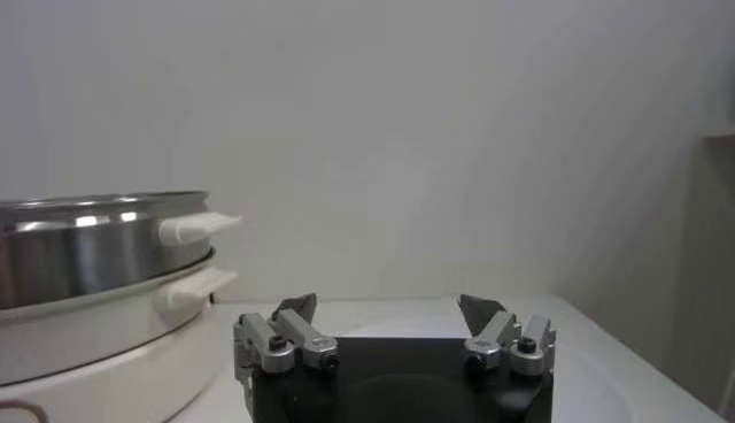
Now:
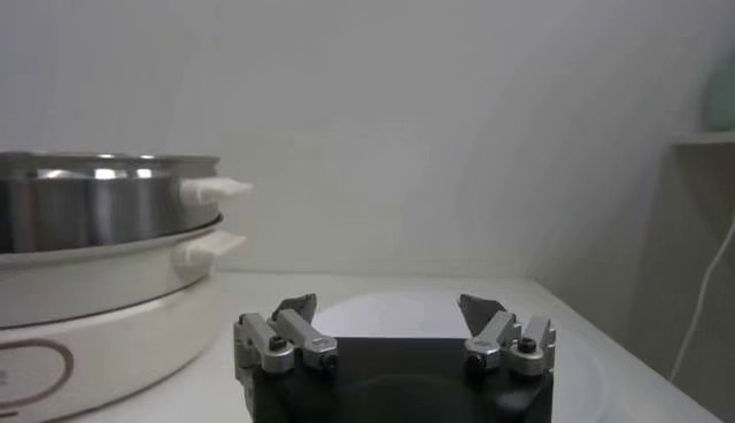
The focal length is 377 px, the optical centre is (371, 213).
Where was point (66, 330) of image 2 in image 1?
[42, 388]
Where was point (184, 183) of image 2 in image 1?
[163, 223]
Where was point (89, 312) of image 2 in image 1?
[63, 367]
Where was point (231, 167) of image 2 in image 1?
[234, 197]
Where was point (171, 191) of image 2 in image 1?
[152, 233]
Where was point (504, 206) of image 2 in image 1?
[519, 218]
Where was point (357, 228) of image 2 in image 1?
[365, 251]
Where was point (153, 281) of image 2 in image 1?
[134, 328]
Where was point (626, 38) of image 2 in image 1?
[637, 30]
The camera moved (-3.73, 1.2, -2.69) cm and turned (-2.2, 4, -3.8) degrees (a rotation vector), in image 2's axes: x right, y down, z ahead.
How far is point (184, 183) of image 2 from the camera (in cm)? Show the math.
Same point in image 1: (163, 223)
Lens distortion: small
Corrected for the turn = (163, 223) rotated by (2.2, -4, 3.8) degrees = (127, 193)
Shift in x = 127 - 184 = -57 px
Pixels from centre = 127 - 371 = -244 px
Depth = (focal length · move right - pixels from centre · move ahead) / shift = (377 · (-3.73) - (-244) · (-2.69)) / (-57) = (-1406.21 - 656.36) / (-57) = -2062.57 / (-57) = 36.2 cm
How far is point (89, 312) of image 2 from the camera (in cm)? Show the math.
Same point in image 1: (63, 367)
Lens distortion: small
Corrected for the turn = (63, 367) rotated by (2.2, -4, 3.8) degrees = (12, 337)
Shift in x = 12 - 89 = -77 px
Pixels from centre = 12 - 371 = -359 px
Depth = (focal length · move right - pixels from centre · move ahead) / shift = (377 · (-3.73) - (-359) · (-2.69)) / (-77) = (-1406.21 - 965.71) / (-77) = -2371.92 / (-77) = 30.8 cm
